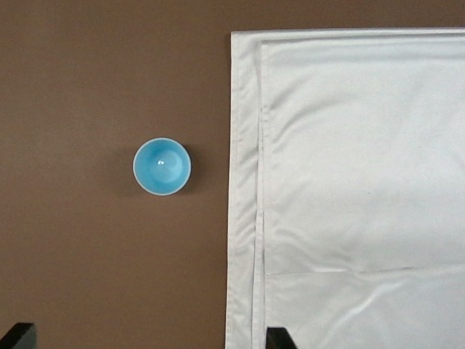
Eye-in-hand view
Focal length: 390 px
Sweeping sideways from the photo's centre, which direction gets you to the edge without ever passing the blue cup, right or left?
right
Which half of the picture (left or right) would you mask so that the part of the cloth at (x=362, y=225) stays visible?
left
